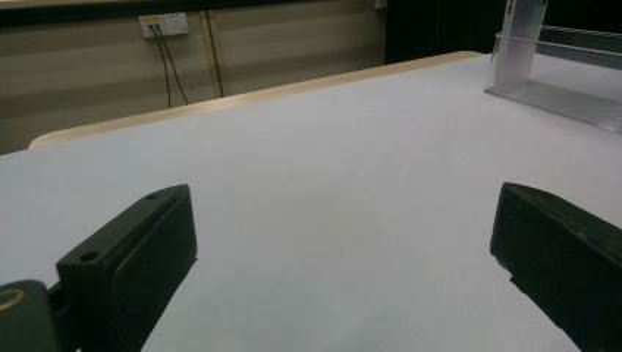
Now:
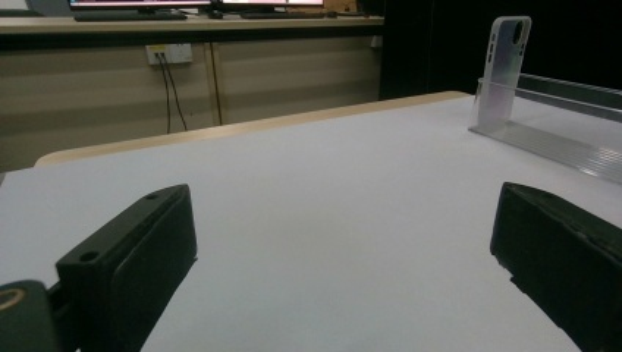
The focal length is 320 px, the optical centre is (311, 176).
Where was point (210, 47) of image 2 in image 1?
[206, 16]
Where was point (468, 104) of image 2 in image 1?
[483, 64]
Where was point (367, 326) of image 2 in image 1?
[382, 306]
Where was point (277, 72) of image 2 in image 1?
[278, 40]
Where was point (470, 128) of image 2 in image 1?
[485, 89]
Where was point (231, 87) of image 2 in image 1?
[230, 58]
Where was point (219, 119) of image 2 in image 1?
[220, 92]
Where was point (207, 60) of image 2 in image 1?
[204, 31]
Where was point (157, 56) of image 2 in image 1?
[152, 28]
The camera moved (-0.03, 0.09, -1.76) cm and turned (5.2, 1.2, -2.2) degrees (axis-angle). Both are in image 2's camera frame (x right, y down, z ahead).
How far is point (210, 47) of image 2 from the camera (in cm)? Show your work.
In image 1: (206, 16)
Lens distortion: small
With the camera's turn undone = (206, 16) rotated by (-5.2, -1.2, 2.2) degrees = (208, 46)
Disparity in x = 208 - 210 = -2 px, too small to triangulate
Depth ≈ 137.1 cm
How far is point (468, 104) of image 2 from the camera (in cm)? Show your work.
In image 1: (483, 64)
Lens distortion: small
With the camera's turn undone = (483, 64) rotated by (-5.2, -1.2, 2.2) degrees = (474, 103)
Disparity in x = 474 - 468 = 6 px, too small to triangulate
Depth ≈ 57.4 cm
